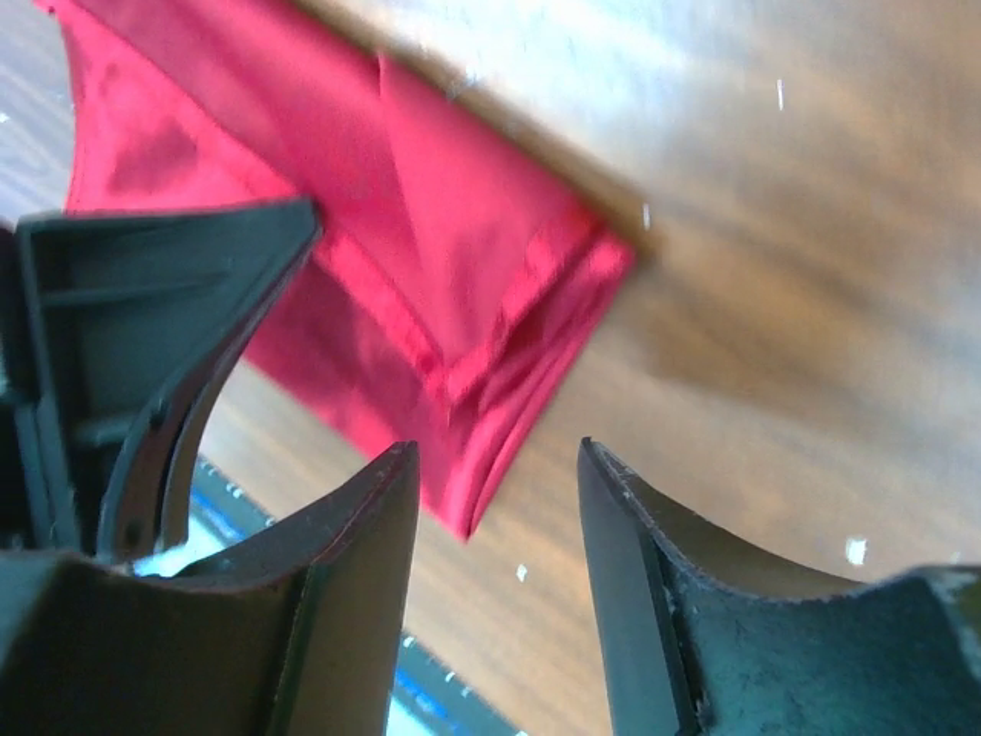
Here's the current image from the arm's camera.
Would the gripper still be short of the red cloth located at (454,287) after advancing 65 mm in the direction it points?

No

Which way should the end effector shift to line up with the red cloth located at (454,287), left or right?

Left

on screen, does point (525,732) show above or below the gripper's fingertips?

Below

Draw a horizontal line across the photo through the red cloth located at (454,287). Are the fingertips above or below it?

Below

